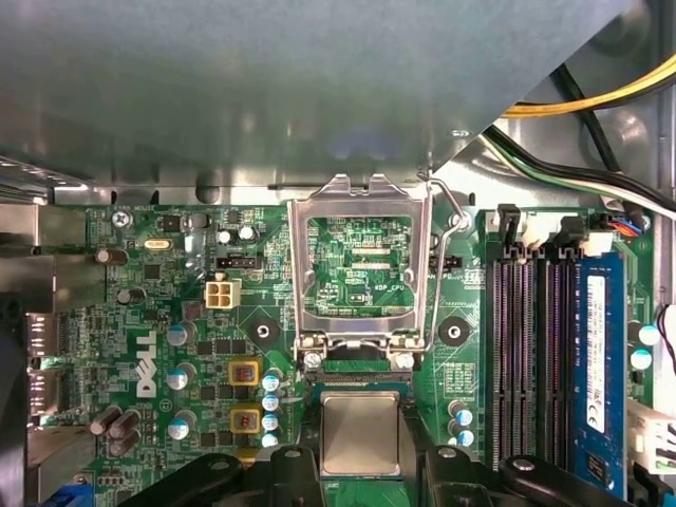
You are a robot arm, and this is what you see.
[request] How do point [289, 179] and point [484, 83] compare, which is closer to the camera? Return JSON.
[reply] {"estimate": "point [484, 83]"}
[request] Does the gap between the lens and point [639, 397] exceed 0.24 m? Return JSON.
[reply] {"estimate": false}
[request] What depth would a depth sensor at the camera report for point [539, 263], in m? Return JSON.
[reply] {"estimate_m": 0.16}
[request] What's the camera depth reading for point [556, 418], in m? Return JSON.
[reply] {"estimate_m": 0.16}
